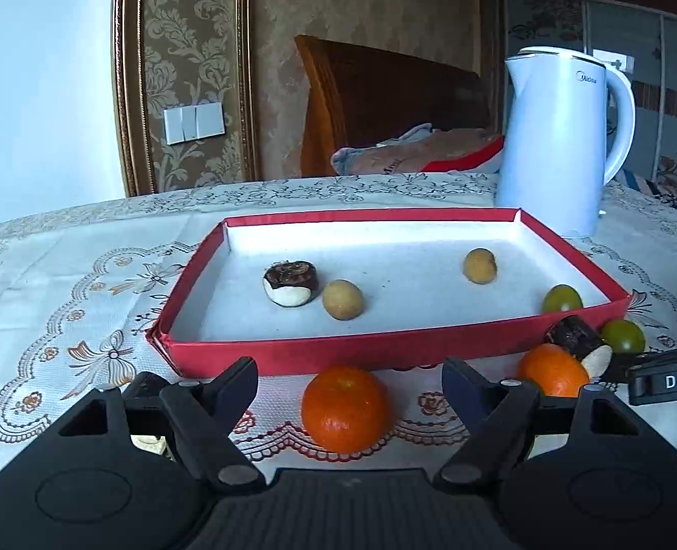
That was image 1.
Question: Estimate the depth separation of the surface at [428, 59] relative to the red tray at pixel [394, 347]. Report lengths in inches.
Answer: 65

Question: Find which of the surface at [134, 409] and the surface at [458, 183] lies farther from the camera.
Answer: surface at [458, 183]

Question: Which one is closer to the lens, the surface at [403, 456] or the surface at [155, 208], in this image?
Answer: surface at [403, 456]

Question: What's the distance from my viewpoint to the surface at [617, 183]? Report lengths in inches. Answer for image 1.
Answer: 28

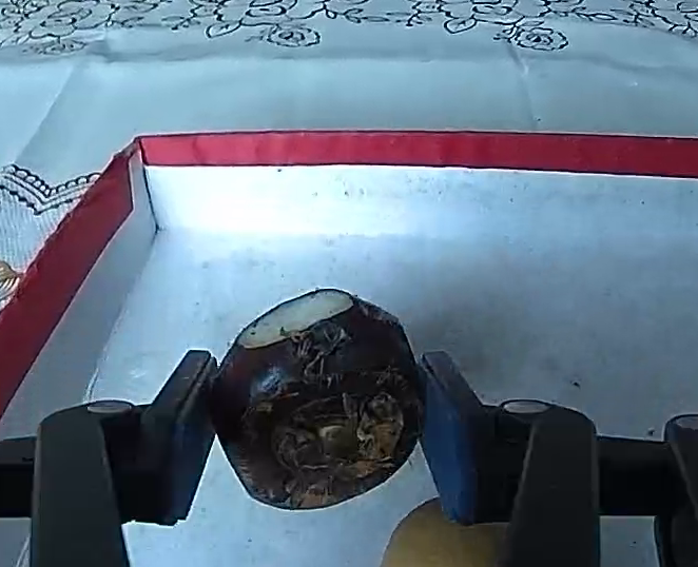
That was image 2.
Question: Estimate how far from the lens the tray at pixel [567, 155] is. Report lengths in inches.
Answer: 9

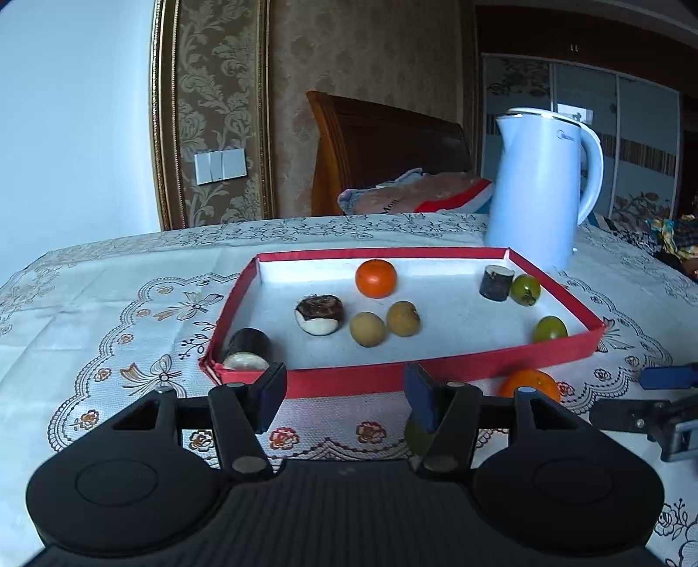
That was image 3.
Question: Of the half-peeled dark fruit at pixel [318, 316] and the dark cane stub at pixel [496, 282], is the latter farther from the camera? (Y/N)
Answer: Y

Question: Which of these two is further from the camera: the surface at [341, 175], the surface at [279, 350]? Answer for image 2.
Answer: surface at [341, 175]

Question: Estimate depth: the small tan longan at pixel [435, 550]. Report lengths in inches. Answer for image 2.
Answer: 6

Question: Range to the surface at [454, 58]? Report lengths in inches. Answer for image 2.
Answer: 14

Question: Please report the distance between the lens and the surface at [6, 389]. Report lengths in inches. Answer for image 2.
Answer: 7

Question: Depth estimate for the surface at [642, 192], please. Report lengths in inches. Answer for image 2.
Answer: 9

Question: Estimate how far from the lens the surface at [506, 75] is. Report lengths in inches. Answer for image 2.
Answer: 13

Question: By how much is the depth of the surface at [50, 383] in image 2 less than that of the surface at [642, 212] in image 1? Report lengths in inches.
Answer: 13

